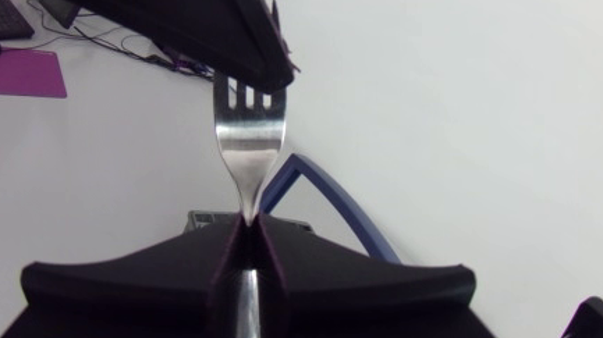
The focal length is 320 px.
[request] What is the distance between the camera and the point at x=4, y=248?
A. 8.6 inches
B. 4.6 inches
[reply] A
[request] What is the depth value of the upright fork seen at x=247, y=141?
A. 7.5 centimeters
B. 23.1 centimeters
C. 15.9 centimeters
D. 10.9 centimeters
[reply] D
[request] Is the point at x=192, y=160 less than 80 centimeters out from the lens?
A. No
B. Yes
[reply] B
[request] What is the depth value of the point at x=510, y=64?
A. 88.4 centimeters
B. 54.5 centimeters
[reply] B
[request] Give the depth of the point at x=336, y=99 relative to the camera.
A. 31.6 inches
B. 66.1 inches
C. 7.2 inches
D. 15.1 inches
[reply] A
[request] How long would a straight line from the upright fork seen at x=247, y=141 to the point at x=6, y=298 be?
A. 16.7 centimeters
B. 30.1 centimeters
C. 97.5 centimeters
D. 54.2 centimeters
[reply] B
